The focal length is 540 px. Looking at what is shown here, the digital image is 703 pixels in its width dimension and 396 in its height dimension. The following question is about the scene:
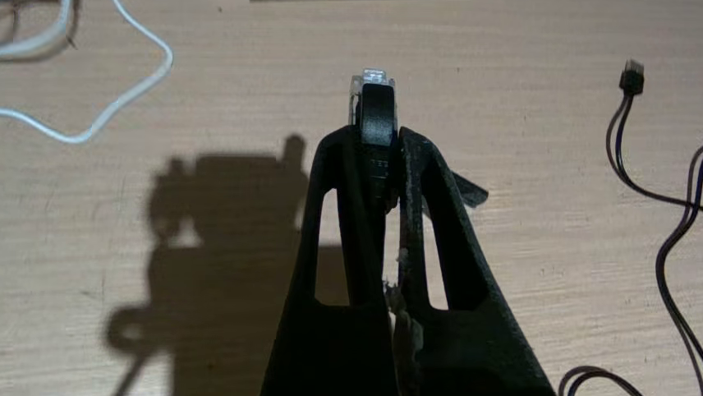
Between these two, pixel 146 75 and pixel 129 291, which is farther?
pixel 146 75

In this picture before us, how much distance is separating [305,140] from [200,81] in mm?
80

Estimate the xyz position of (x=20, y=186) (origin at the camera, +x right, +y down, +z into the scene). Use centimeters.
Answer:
(-18.9, -0.6, 29.6)

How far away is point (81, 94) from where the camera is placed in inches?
12.87

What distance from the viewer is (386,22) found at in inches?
15.61

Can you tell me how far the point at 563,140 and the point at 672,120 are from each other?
10.0 cm

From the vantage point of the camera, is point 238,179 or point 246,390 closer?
point 246,390

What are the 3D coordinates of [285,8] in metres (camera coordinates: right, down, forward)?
(-0.049, -0.137, 0.384)

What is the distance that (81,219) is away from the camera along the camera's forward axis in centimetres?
29.4

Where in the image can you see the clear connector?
(375, 80)

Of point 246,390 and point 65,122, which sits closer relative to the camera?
point 246,390

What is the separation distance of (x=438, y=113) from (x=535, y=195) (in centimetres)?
8.3

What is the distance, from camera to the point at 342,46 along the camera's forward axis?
1.242 ft

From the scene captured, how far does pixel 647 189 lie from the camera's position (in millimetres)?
374

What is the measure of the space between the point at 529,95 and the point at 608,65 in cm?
8.4

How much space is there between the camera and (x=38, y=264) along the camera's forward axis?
0.280 meters

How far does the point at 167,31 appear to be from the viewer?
355 mm

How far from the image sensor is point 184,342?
27.7 centimetres
